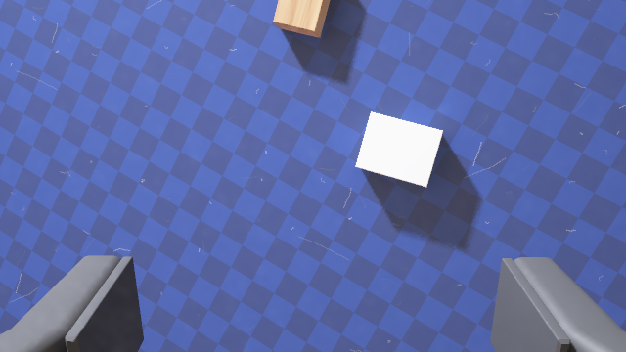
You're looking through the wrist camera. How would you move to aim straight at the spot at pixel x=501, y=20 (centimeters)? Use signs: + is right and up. [14.7, 3.9]
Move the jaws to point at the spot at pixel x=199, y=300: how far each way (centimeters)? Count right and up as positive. [-10.8, -20.6]
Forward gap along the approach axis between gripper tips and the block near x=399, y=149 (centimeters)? 29.0
